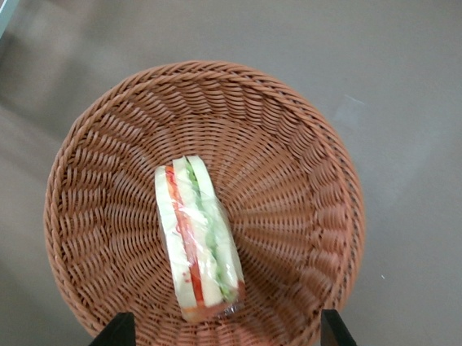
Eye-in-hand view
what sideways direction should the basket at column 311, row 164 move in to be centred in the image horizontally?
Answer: left
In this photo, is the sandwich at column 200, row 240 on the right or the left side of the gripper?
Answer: left
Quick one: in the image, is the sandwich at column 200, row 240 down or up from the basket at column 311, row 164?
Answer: down
